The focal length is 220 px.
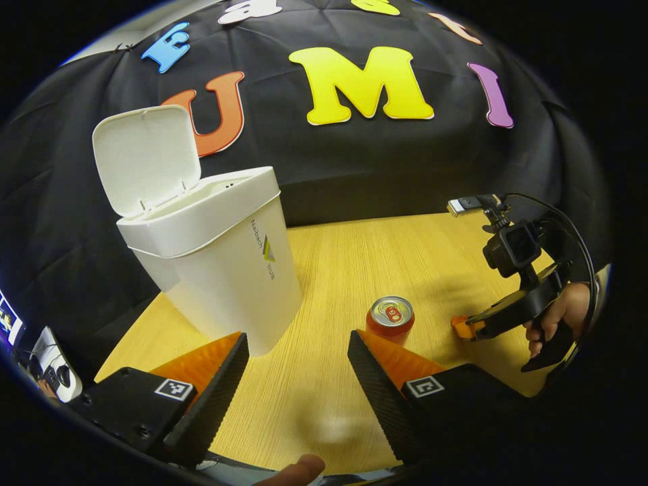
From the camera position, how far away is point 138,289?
609mm

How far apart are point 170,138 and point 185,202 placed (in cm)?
13.8

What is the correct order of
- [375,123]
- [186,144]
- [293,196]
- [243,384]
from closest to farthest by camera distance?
[243,384] → [186,144] → [375,123] → [293,196]

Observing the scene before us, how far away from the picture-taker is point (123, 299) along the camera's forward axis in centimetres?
54.6

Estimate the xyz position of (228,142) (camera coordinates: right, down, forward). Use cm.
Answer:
(-25.0, -31.3, 48.6)

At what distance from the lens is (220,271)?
21.0 centimetres

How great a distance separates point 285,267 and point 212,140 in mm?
466

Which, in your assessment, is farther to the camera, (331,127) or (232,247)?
(331,127)

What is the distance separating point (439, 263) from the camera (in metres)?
0.447

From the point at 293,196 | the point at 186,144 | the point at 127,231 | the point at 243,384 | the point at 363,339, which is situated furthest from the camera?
the point at 293,196

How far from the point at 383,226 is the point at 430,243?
6.30 inches

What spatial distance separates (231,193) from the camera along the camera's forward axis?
0.666 ft

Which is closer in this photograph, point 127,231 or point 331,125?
point 127,231

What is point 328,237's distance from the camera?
0.627 meters

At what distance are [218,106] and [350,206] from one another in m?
0.511

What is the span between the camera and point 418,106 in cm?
42.1

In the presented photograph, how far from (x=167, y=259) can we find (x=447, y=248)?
573mm

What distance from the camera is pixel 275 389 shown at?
243mm

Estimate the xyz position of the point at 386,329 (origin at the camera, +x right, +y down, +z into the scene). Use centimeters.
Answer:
(7.6, 11.3, 22.8)

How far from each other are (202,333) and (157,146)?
0.387m

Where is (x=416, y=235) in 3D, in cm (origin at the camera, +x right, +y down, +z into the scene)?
(26.0, -2.6, 56.4)

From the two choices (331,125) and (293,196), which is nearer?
(331,125)

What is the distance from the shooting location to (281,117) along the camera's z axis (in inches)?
18.05
